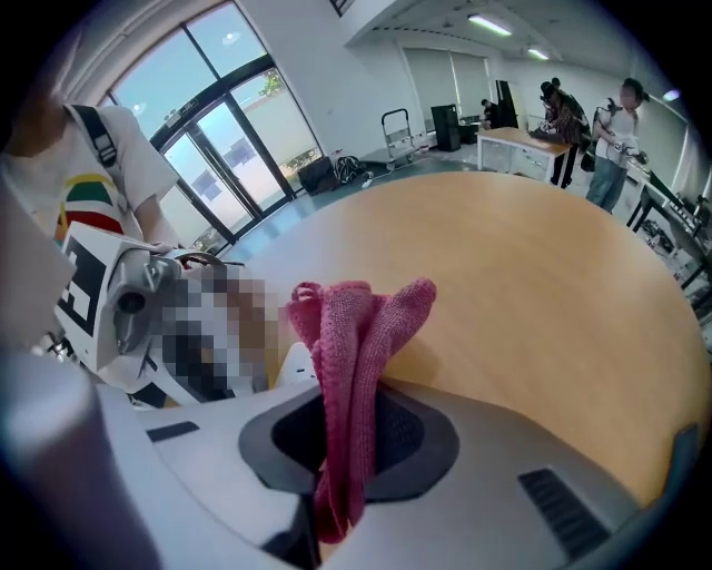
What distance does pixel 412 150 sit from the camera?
2.19m

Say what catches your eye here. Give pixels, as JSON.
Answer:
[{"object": "cloth", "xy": [354, 357]}]
